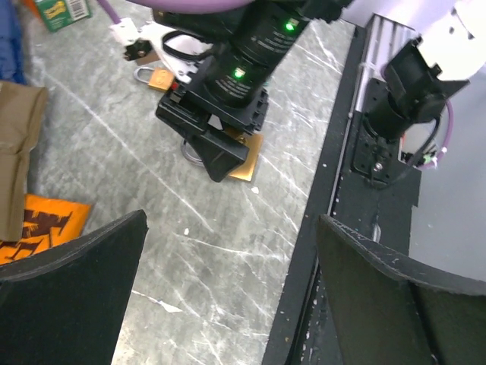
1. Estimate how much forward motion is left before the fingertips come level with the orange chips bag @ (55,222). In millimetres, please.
Roughly 76 millimetres.
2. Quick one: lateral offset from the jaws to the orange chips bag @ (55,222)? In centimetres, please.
Close to 18.4 centimetres left.
